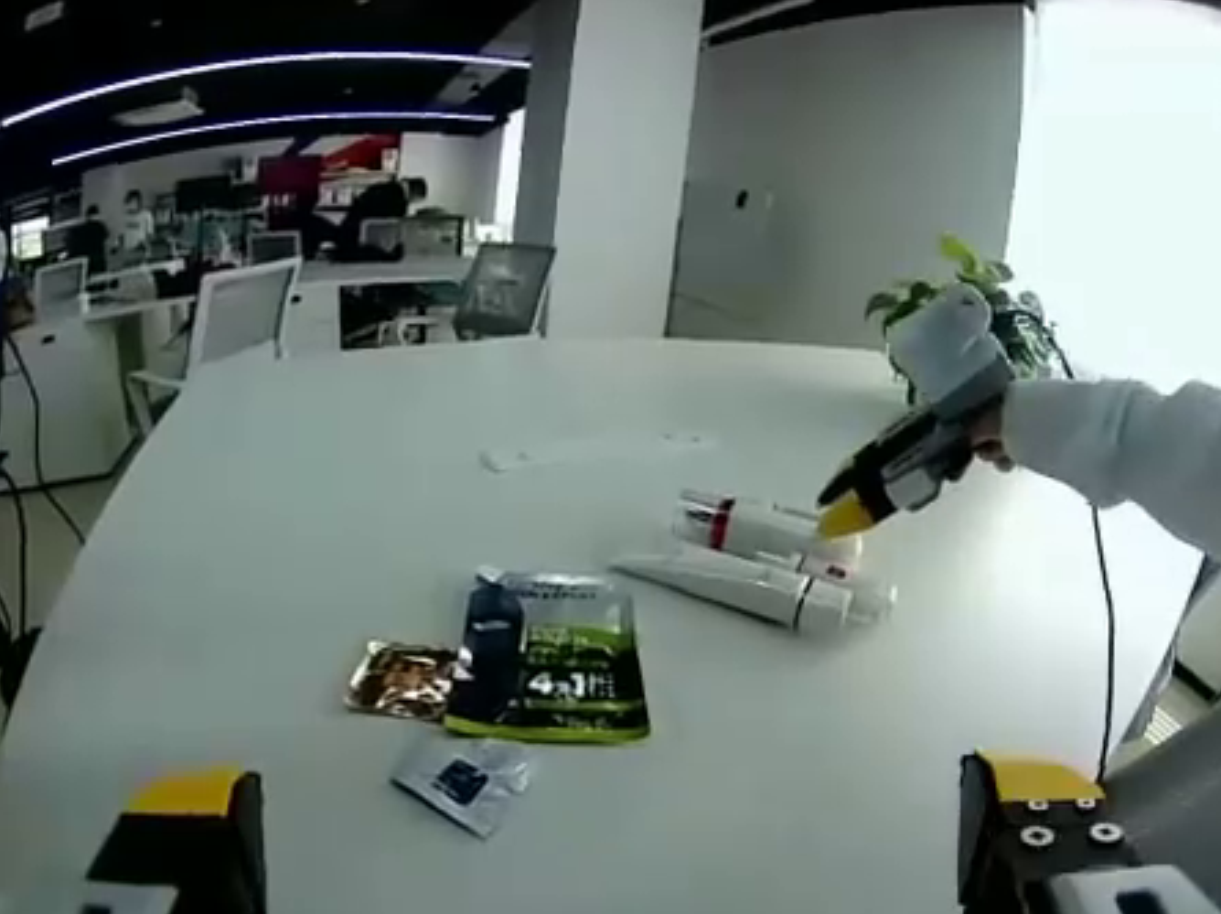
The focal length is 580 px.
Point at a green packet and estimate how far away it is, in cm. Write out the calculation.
Location: (550, 668)
Edges: (458, 651), (639, 664)
Size in pixels = √((639 − 458)² + (664 − 651)²) = 181 px
True size ≈ 11.6 cm
Depth = focal length × true size / size in pixels = 580 × 11.6 / 181 = 37.2 cm
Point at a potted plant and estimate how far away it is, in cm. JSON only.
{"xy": [1019, 322], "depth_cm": 86.2}
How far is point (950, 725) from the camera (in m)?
0.322
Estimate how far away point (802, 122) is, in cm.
273.4
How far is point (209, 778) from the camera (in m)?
0.082
